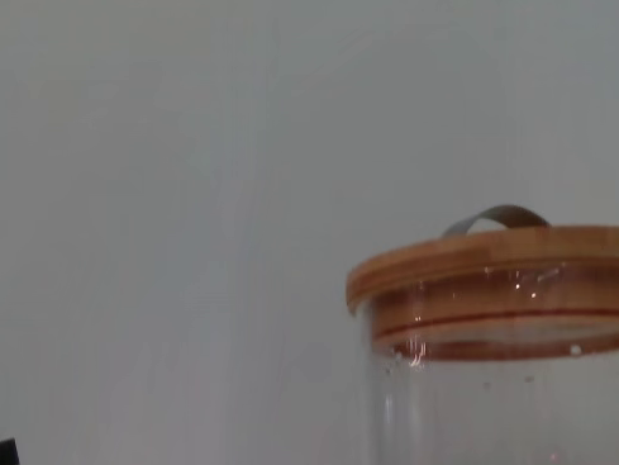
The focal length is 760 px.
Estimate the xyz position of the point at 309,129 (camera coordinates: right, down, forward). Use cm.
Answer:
(0.0, -5.9, 44.1)

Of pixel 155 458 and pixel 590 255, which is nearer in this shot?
pixel 590 255

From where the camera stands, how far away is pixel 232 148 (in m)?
0.442

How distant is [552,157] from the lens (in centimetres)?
42.6

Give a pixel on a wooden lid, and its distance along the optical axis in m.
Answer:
(519, 269), 0.272 m

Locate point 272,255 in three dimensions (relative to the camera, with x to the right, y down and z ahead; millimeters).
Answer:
(-21, 13, 428)

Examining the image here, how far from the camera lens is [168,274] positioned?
43.2 cm

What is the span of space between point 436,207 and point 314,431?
0.454ft

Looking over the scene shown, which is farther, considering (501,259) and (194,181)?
(194,181)

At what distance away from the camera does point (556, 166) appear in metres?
0.424

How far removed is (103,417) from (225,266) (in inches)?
4.20

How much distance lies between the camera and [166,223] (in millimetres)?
438

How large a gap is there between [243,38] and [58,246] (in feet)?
0.537

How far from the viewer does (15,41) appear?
0.472 m

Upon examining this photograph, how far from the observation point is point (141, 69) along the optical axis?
46.1 centimetres

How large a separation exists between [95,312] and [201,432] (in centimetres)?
9.1

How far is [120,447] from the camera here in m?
0.418
